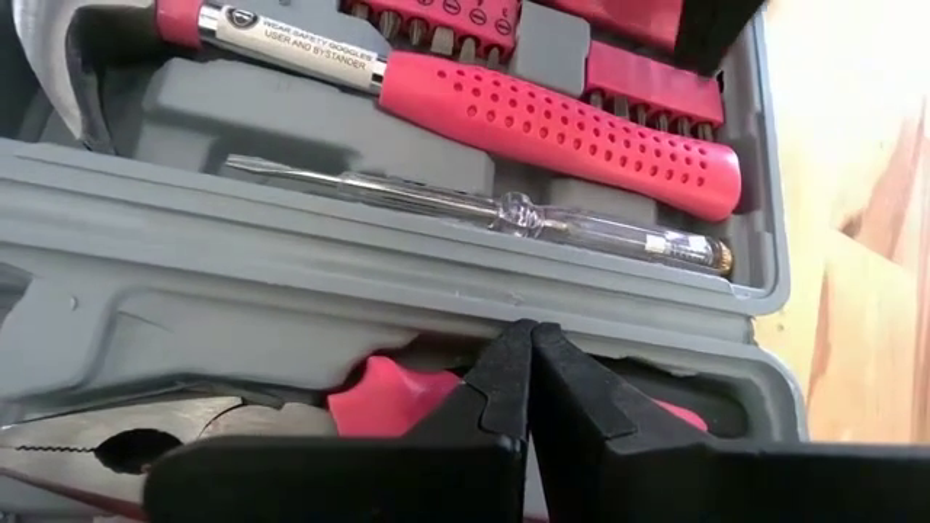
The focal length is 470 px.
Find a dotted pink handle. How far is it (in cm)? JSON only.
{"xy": [491, 111], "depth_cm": 11.6}
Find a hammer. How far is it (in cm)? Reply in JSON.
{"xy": [82, 35], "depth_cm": 9.8}
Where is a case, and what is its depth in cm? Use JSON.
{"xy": [195, 276], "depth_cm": 9.2}
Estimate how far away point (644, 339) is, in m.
0.110
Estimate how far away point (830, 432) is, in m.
0.146
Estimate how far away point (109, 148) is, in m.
0.100
